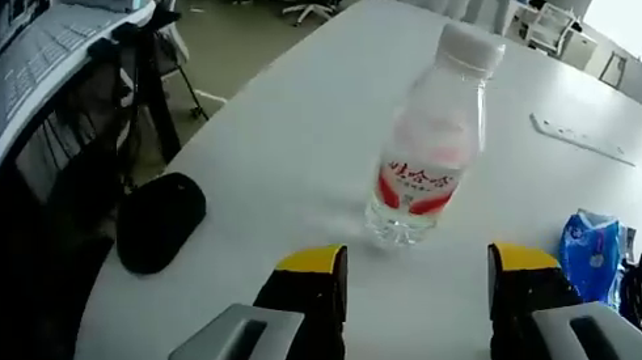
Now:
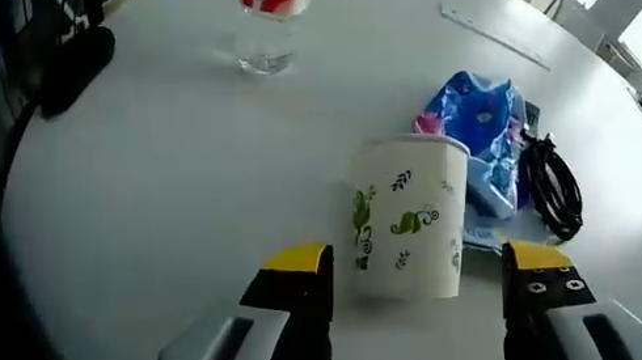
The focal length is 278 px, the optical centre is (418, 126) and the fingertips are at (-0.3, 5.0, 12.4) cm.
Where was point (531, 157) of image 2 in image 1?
[630, 283]
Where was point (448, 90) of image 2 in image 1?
[567, 240]
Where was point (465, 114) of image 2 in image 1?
[580, 260]
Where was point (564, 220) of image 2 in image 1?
out of view
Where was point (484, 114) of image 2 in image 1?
[596, 257]
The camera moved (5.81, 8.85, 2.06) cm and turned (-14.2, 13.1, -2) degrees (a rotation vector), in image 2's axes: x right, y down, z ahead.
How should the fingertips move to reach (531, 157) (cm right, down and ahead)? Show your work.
Match in image 1: (630, 283)
Lens distortion: too large to triangulate
Estimated depth ≈ 26.1 cm
Right of the camera ≈ 11.3 cm
Down from the camera ≈ 3.2 cm
From the fingertips = (right, down, depth) - fingertips = (11.3, 3.2, 26.1) - (-0.3, 5.0, 12.4) = (11.6, -1.8, 13.7) cm
If I closed now, would that point be between the fingertips? no
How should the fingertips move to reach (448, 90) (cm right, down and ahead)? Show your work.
Match in image 1: (567, 240)
Lens distortion: too large to triangulate
Estimated depth ≈ 26.0 cm
Right of the camera = (x - centre x) * depth / focal length = (448 - 418) * 26.0 / 278 = 2.8 cm
Down from the camera = (y - centre y) * depth / focal length = (90 - 126) * 26.0 / 278 = -3.4 cm
From the fingertips = (right, down, depth) - fingertips = (2.8, -3.4, 26.0) - (-0.3, 5.0, 12.4) = (3.1, -8.4, 13.6) cm
If I closed now, would that point be between the fingertips? no
